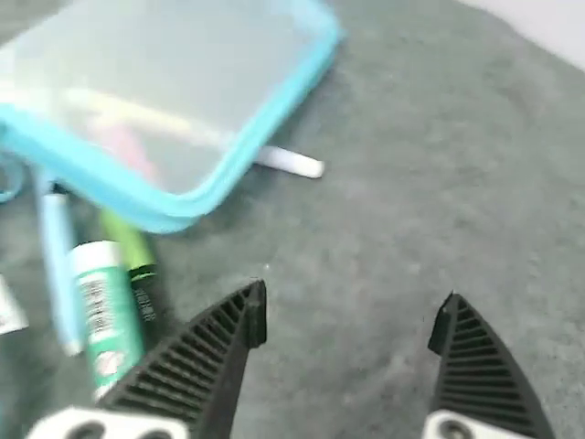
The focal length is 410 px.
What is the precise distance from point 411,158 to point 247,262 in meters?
0.131

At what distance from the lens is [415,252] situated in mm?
246

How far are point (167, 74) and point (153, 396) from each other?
21.1cm

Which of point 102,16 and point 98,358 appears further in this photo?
point 102,16

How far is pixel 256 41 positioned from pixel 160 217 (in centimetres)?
15.1

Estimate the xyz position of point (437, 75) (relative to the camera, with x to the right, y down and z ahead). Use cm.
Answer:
(10.2, -10.8, 30.9)

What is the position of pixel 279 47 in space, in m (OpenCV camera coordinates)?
(-0.015, -0.116, 0.278)

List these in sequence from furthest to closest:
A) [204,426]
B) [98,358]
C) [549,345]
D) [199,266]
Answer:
[549,345] → [199,266] → [98,358] → [204,426]

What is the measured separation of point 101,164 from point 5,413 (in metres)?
0.110

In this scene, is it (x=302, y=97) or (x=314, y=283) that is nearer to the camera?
(x=314, y=283)

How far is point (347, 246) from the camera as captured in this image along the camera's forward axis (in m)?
0.236

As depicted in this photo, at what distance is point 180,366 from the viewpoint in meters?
0.091

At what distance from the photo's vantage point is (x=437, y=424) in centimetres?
7.4

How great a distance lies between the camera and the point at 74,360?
7.09 inches

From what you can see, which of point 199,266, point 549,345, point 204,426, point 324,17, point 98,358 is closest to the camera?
point 204,426

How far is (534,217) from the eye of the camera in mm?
281

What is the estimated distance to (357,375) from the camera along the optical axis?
0.688 feet

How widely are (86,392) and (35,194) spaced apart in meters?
0.098

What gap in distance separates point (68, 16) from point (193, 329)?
0.763 feet

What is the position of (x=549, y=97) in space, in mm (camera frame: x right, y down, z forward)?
(201, -99, 334)

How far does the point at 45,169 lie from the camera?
0.185 m

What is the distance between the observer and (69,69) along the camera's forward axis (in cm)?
23.0

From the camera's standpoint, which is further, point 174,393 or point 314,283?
point 314,283
